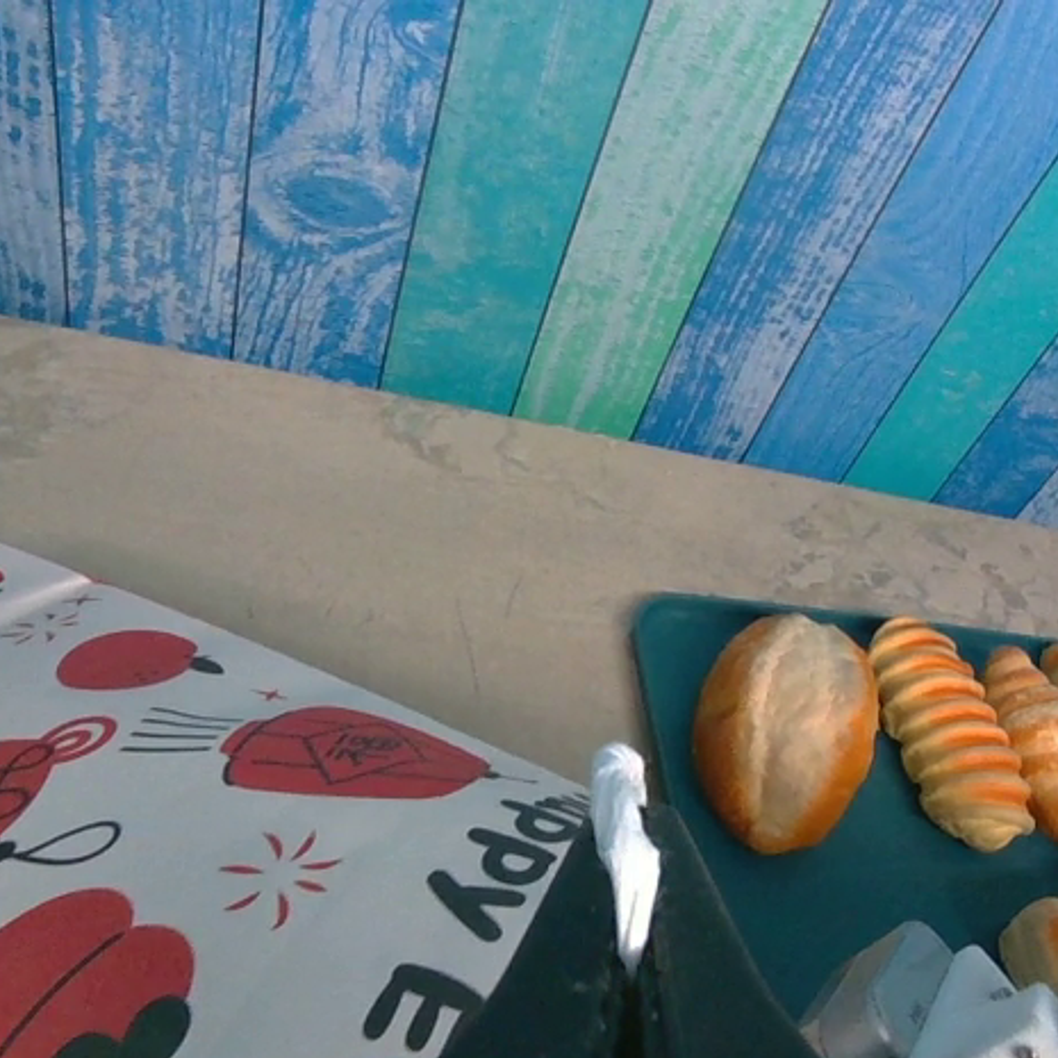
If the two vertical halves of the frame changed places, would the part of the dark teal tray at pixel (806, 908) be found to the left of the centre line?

yes

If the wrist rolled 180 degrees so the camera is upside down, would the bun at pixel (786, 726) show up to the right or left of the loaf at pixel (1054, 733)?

right

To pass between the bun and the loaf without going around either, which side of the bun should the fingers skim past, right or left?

right

